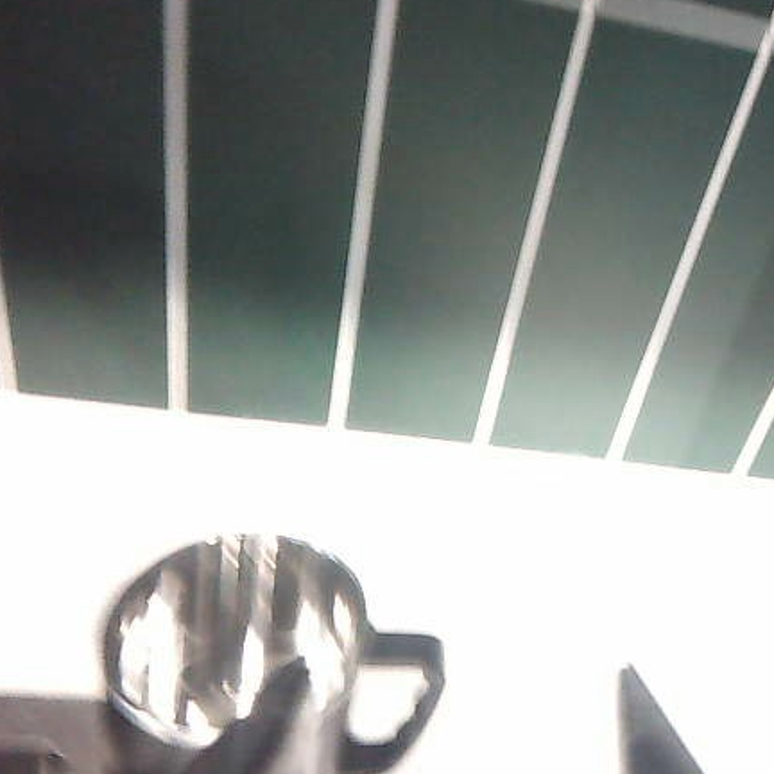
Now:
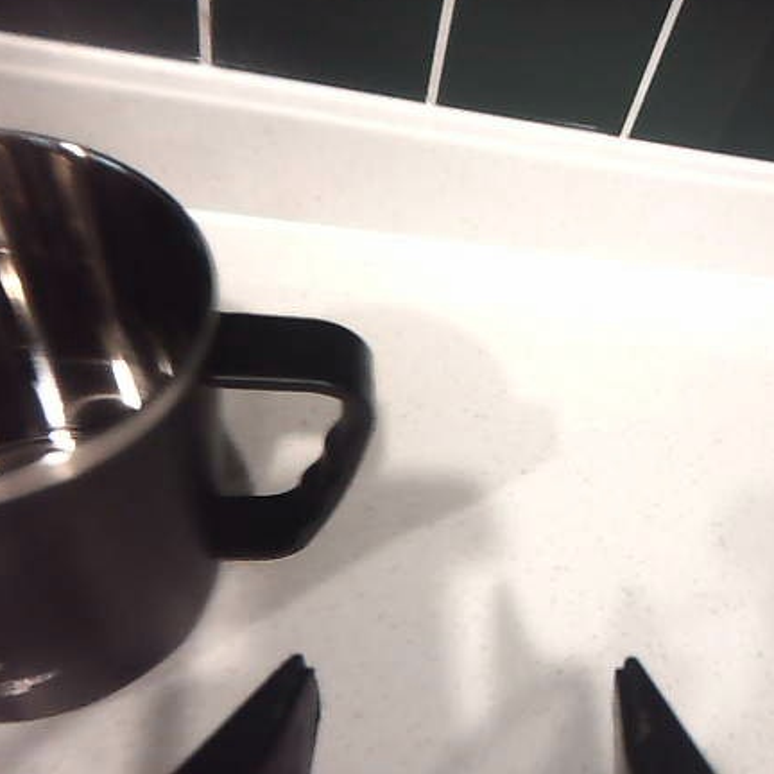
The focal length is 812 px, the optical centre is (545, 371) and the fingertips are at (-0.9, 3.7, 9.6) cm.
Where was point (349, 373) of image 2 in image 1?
[432, 657]
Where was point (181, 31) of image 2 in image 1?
[319, 410]
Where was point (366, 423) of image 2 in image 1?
[440, 686]
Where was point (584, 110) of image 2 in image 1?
[583, 444]
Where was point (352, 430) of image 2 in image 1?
[433, 691]
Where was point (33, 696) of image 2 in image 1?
out of view
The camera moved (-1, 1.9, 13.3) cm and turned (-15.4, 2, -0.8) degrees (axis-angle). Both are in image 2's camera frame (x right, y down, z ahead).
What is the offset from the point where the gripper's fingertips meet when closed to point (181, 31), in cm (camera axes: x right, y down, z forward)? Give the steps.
Match in image 1: (319, 410)
Lens distortion: small
With the camera's turn undone = (319, 410) rotated by (15.4, -2, 0.8) degrees = (283, 184)
Parallax in y = 184 - 31 = 153 px
Pixels from centre = 184 - 371 = -187 px
Depth = (focal length * move down - pixels from centre * move ahead) / parallax = (812 * 1.9 - (-187) * 13.3) / 153 = (1542.8 - (-2487.1)) / 153 = 4029.9 / 153 = 26.3 cm
Right of the camera = (x - centre x) * depth / focal length = (181 - 545) * 26.3 / 812 = -11.8 cm
Down from the camera = (y - centre y) * depth / focal length = (31 - 371) * 26.3 / 812 = -11.0 cm
Offset = (right, down, depth) - fingertips = (-11.8, -11.0, 26.3) - (-0.9, 3.7, 9.6) = (-10.9, -14.7, 16.7) cm
Between the fingers? no
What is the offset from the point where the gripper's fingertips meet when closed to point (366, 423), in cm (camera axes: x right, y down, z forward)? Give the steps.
Match in image 1: (440, 686)
Lens distortion: small
With the camera's turn undone = (440, 686) rotated by (15.4, -2, 0.8) degrees = (416, 453)
Parallax in x = 416 - 366 = 50 px
Pixels from centre = 416 - 545 = -129 px
Depth = (focal length * move right - pixels from centre * move ahead) / parallax = (812 * (-1) - (-129) * 13.3) / 50 = (-812 - (-1715.7)) / 50 = 903.7 / 50 = 18.1 cm
Right of the camera = (x - centre x) * depth / focal length = (366 - 545) * 18.1 / 812 = -4.0 cm
Down from the camera = (y - centre y) * depth / focal length = (423 - 371) * 18.1 / 812 = 1.2 cm
Offset = (right, down, depth) - fingertips = (-4.0, 1.2, 18.1) - (-0.9, 3.7, 9.6) = (-3.1, -2.5, 8.5) cm
Between the fingers? no
